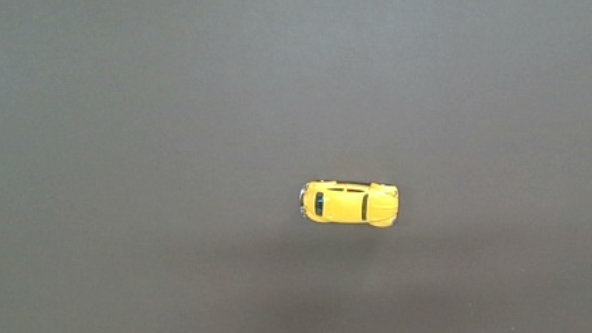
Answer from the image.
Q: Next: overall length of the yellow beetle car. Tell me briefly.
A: My estimate is 10.8 cm.
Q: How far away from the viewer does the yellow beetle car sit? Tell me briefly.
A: Close to 56.9 cm.
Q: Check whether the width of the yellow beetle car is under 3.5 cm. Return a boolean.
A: False
